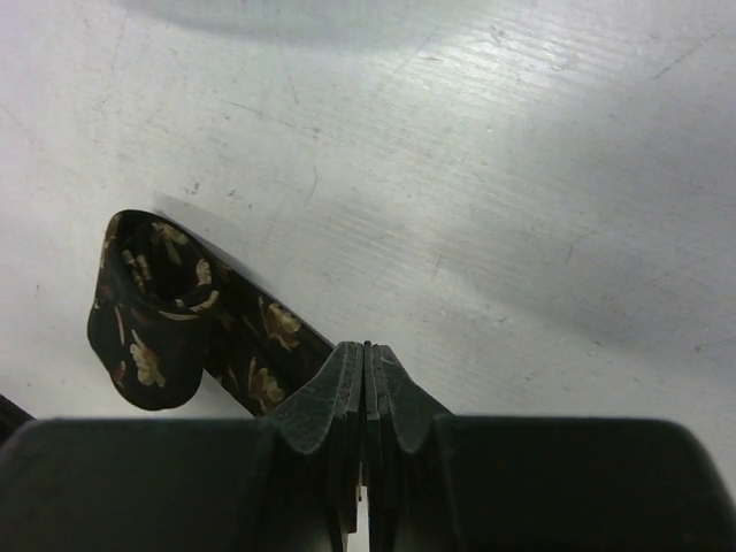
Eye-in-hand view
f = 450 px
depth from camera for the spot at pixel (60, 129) 26.7 cm
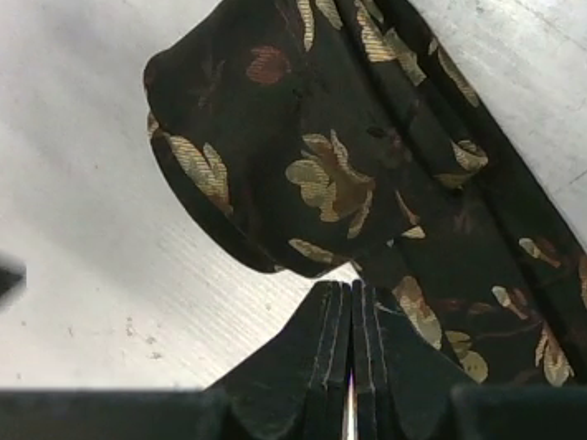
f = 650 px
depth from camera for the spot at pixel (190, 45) 17.1 cm
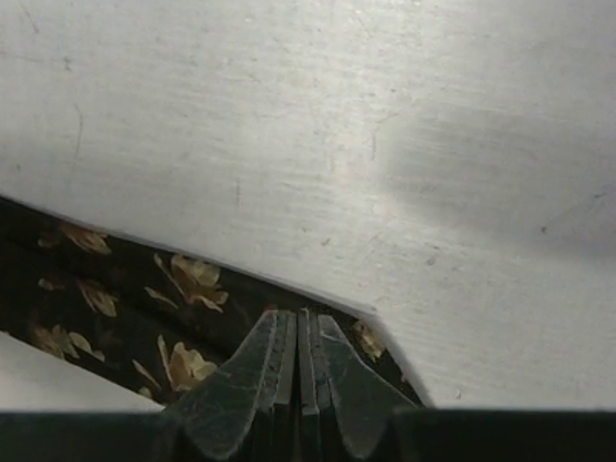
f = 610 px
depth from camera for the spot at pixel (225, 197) 21.7 cm
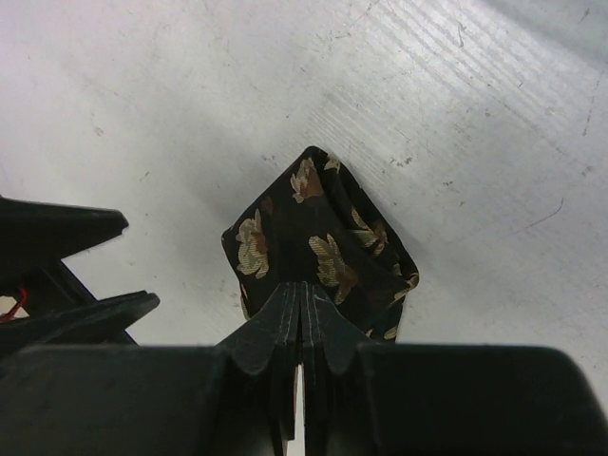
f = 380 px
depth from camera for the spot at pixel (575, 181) 16.7 cm
